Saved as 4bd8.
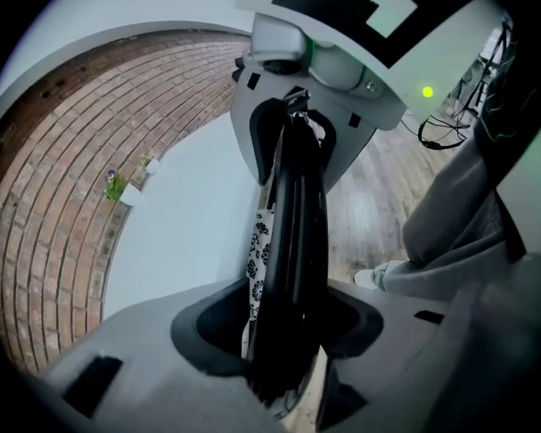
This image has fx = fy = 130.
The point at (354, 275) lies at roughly 0.626 meters from the camera.
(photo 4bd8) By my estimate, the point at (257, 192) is 0.145 meters from the camera.
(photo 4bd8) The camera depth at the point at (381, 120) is 0.058 meters.
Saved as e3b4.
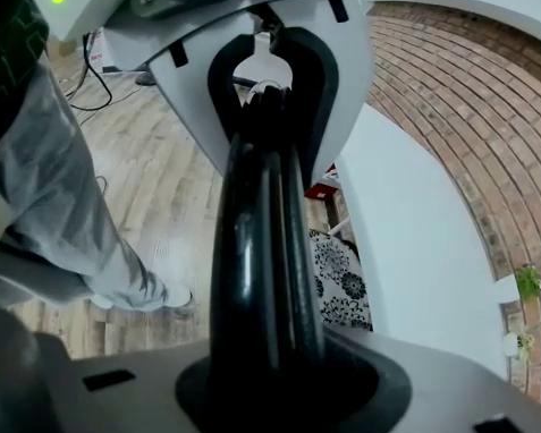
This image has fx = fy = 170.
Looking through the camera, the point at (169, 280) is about 0.685 meters away.
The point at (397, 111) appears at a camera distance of 0.684 meters.
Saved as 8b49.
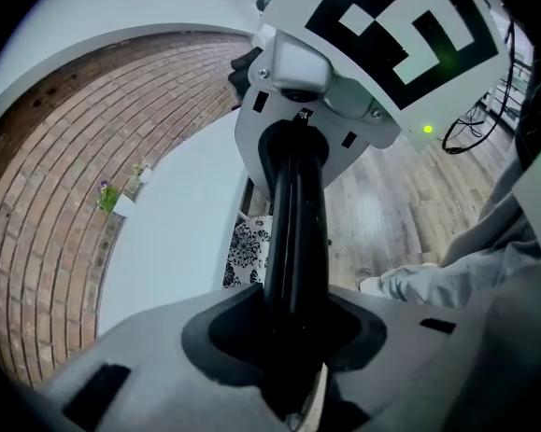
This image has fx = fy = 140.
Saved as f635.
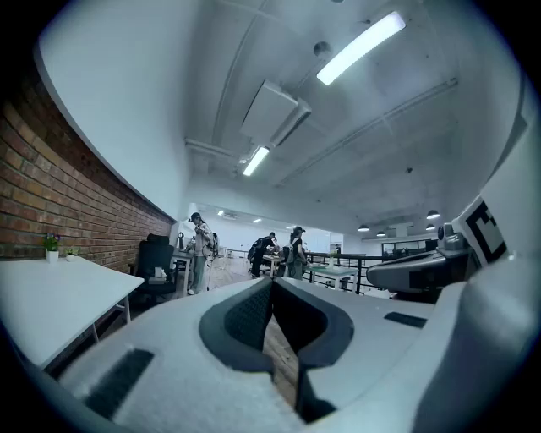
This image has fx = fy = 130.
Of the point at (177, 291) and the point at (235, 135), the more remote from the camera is the point at (235, 135).
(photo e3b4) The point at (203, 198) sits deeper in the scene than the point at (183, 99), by 0.851 meters.
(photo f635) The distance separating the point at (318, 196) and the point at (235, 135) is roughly 4.031 meters.
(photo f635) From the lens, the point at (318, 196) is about 5.175 meters away.
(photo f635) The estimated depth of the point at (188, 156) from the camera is 2.525 meters.
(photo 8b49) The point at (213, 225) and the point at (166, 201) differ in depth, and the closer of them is the point at (213, 225).
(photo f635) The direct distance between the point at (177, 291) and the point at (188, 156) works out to 2.877 meters.
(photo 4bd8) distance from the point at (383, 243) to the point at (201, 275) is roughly 0.903 meters
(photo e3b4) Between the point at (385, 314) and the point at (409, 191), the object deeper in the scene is the point at (409, 191).
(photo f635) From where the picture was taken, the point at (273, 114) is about 1.440 meters away.
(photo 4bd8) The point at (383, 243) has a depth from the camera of 0.643 meters.
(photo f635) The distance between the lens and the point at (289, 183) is 4.500 meters.
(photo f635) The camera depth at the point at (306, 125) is 2.187 meters.
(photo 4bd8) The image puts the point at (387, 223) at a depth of 0.672 meters.
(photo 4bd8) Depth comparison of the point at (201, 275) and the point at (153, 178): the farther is the point at (153, 178).
